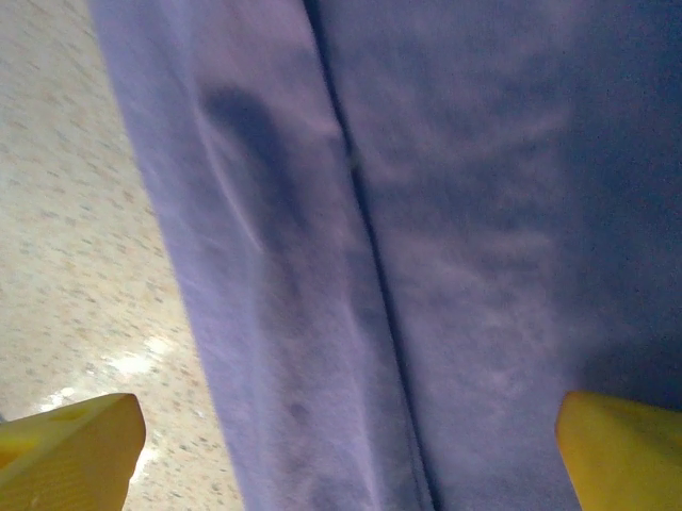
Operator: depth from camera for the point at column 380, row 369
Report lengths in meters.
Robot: 0.122 meters
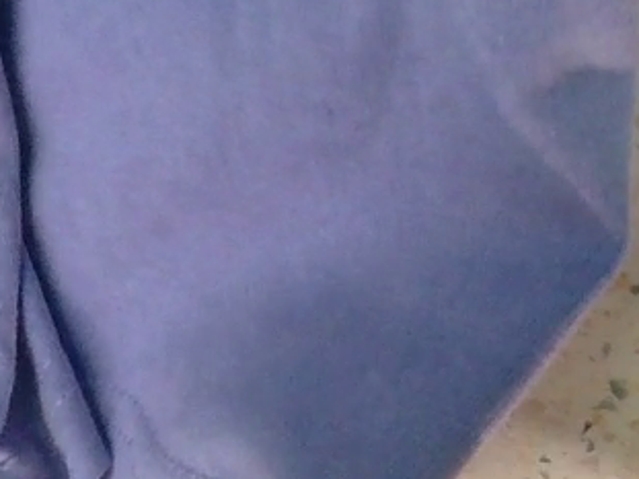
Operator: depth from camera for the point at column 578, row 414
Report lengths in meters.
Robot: 0.103 meters
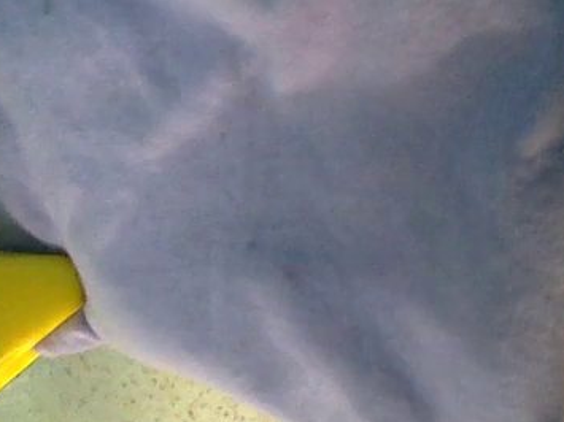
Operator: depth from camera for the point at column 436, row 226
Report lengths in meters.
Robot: 0.096 meters
